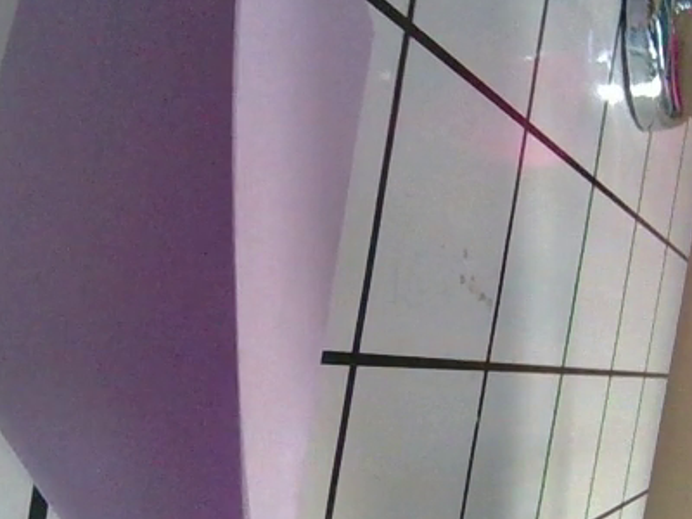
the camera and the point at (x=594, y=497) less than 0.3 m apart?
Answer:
no
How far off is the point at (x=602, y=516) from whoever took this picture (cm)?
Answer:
48.3
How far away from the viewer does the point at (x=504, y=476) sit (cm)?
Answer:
31.8
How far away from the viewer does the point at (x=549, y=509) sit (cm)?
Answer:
38.0
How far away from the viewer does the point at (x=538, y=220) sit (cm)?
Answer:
31.7
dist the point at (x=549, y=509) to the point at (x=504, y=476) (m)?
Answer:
0.083
